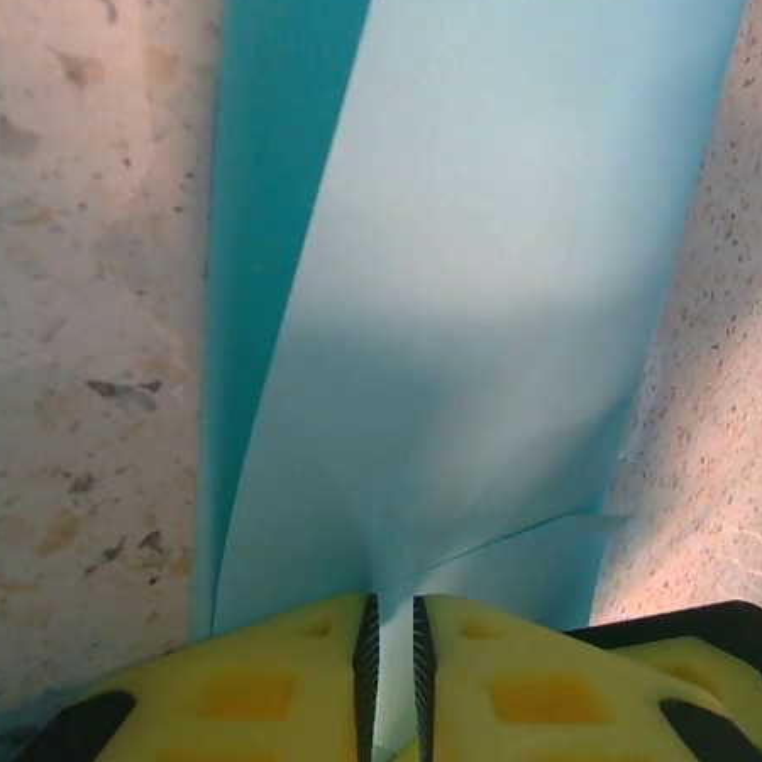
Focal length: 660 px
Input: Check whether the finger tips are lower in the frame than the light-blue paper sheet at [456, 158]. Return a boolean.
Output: true
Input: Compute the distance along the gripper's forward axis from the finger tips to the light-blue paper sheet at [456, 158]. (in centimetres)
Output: 1.7
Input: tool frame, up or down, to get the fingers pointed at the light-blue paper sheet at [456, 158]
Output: up
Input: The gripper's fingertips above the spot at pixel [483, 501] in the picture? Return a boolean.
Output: false
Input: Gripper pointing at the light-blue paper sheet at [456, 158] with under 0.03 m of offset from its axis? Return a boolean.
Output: false
